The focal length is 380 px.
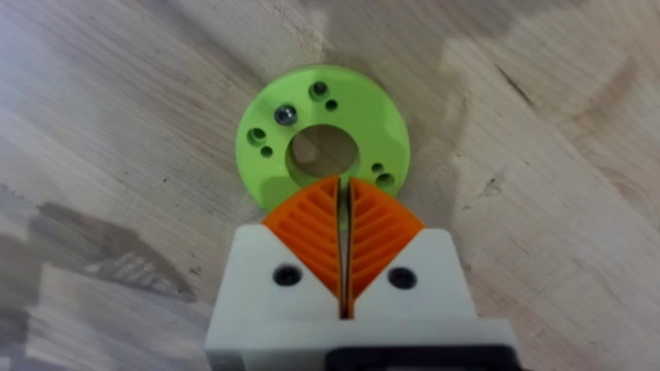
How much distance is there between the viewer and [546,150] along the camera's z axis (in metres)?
0.210

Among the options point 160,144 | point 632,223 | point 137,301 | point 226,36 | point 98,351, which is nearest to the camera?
point 226,36

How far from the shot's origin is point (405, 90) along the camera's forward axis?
195 millimetres

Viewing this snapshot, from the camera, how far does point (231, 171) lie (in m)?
0.214

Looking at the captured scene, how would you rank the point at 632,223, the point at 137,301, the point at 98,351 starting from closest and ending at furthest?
the point at 632,223
the point at 137,301
the point at 98,351

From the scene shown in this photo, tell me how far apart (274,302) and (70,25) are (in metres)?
0.167

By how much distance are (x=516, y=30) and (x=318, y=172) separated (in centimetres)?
12.3

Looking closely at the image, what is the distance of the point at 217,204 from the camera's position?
222 millimetres

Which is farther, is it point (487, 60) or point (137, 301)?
point (137, 301)

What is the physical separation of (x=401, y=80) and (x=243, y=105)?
0.272 feet

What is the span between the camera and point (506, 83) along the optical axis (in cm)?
19.4

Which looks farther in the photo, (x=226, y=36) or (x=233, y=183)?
(x=233, y=183)

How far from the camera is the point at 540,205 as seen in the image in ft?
0.734

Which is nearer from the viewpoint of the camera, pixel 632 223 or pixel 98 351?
pixel 632 223

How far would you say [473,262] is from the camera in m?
0.240

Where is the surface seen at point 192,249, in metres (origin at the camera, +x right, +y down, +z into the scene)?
(-0.089, 0.044, 0.236)

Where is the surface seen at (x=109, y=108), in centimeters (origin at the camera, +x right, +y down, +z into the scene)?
(-11.8, -3.8, 19.8)

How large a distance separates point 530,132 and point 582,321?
151mm

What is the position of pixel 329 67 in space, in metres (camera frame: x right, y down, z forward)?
(-0.002, -0.055, 0.183)

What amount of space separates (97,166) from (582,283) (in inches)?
12.14

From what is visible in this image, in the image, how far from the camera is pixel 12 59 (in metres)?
0.187

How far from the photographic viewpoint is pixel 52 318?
25.9cm

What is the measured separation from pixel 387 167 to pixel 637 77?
13.7 centimetres
